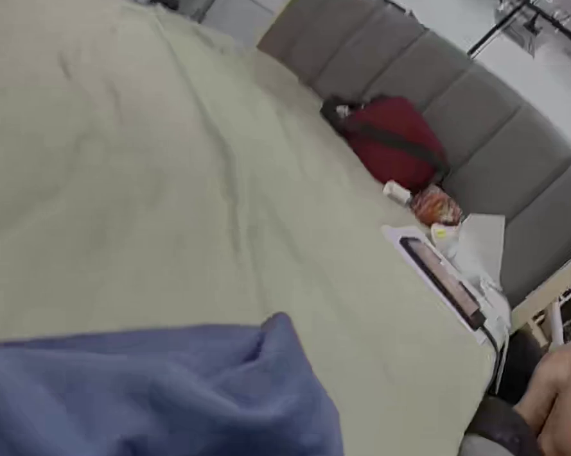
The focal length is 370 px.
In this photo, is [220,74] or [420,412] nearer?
[420,412]

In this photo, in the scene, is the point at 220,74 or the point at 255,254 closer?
the point at 255,254

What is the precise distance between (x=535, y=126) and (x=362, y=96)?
427 mm

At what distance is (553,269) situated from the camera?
0.62 m

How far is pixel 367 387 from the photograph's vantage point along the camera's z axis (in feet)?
0.71

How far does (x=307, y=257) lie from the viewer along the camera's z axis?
0.30 m

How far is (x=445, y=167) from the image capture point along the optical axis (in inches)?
26.87

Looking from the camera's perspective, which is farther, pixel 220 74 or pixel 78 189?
pixel 220 74

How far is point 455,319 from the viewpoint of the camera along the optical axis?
1.350 feet

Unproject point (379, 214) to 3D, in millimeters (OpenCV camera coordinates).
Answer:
(136, -22, 527)

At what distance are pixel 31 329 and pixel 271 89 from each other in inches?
27.21

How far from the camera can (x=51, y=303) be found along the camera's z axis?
0.452 feet

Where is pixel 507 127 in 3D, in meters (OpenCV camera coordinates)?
(0.462, -0.244, 0.686)

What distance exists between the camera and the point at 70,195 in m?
0.19

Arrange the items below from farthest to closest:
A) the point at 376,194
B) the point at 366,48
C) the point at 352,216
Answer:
the point at 366,48 > the point at 376,194 > the point at 352,216

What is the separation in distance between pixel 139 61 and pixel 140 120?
18.7cm

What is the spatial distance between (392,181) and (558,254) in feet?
1.25

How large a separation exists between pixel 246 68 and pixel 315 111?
186 mm

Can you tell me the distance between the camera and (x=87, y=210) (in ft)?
0.63

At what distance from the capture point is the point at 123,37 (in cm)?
49.0

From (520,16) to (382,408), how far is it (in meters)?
7.42

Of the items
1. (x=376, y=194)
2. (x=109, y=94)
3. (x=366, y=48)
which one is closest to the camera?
(x=109, y=94)

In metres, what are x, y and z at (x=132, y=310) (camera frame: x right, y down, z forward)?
(-0.073, 0.035, 0.162)
